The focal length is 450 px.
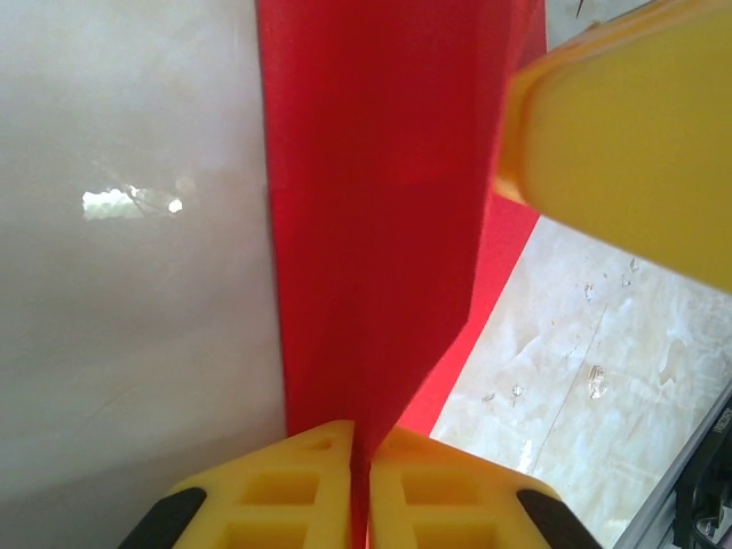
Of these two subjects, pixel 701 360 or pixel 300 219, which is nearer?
pixel 300 219

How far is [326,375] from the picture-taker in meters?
0.086

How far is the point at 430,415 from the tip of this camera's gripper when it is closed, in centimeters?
2.9

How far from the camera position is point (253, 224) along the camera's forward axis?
80mm

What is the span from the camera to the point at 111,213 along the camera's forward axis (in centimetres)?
6.5

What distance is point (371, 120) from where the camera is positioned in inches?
2.93

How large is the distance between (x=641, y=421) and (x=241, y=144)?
0.251 m

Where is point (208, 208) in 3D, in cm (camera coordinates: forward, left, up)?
(7.4, 2.5, 1.1)

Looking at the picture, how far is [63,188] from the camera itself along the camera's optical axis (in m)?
0.061

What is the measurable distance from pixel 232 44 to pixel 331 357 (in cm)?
5.7

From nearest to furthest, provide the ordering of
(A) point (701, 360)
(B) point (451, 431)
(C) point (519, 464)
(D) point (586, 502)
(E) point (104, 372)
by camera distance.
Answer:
1. (E) point (104, 372)
2. (B) point (451, 431)
3. (C) point (519, 464)
4. (D) point (586, 502)
5. (A) point (701, 360)

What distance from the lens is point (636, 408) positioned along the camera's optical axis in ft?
0.747

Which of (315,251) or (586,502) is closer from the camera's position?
(315,251)

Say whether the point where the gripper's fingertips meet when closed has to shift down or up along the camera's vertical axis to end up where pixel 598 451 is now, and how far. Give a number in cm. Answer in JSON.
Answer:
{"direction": "down", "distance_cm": 4.3}

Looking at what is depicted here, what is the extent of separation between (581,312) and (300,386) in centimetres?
12.9

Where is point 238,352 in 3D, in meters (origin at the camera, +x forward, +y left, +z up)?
(0.081, 0.022, -0.013)

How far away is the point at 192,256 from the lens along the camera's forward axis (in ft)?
0.241

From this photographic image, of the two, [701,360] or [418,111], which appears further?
[701,360]

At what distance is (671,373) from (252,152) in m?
0.286

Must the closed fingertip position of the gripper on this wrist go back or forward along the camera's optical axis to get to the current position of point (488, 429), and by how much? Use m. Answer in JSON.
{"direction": "forward", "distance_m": 0.045}

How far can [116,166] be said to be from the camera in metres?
0.065

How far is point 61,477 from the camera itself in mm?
65

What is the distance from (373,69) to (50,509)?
3.25 inches

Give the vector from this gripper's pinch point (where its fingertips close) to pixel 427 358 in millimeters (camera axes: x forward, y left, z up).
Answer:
(-16, -11, 20)

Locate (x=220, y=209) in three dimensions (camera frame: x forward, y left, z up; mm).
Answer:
(75, 23, 12)

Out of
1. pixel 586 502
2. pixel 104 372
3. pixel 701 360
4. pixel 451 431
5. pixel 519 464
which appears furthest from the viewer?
pixel 701 360

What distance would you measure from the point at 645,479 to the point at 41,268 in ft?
1.001
